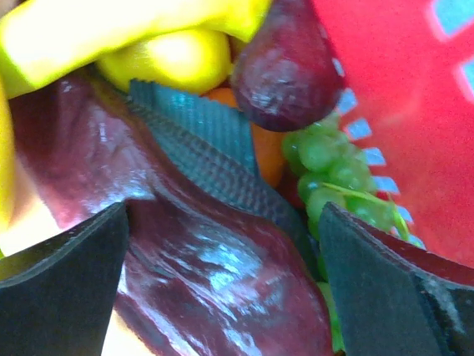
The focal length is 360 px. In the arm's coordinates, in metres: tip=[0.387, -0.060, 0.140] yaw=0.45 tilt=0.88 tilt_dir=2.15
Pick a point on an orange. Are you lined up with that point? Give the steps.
Orange: at (270, 170)
Going straight down, the gripper lands at: (222, 208)
Gap right in the picture ≈ 0.019 m
Gap up in the picture ≈ 0.015 m
Picture right, in the arm's axes = (cos(yaw), sin(yaw)) = (cos(0.45), sin(0.45)) = (0.900, 0.435)
Picture up, in the arm's axes = (-sin(yaw), cos(yaw)) = (-0.435, 0.900)
Move = gap right × picture right + gap up × picture up = 0.019 × (0.900, 0.435) + 0.015 × (-0.435, 0.900) = (0.011, 0.022) m
Goal = tip + move = (0.387, -0.060) + (0.011, 0.022) = (0.398, -0.038) m
Length of the move = √(0.011² + 0.022²) = 0.025 m
Lined up (within 0.02 m)? 0.025 ≥ 0.02, so no
